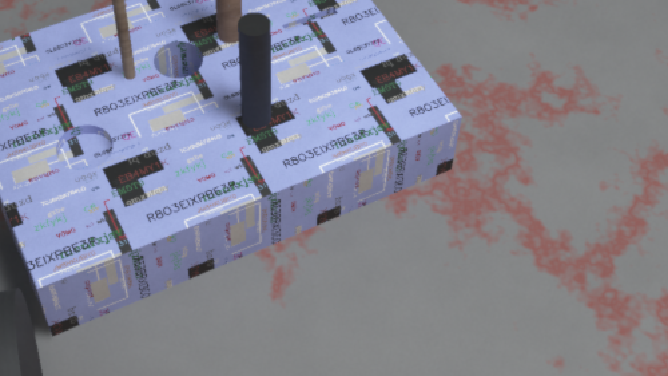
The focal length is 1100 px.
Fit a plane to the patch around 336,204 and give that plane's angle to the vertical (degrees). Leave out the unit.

0

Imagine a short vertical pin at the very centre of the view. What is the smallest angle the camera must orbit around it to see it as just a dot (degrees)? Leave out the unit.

36

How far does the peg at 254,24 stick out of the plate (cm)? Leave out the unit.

5

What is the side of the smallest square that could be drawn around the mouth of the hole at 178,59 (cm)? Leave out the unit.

2

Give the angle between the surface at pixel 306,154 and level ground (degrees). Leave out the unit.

0

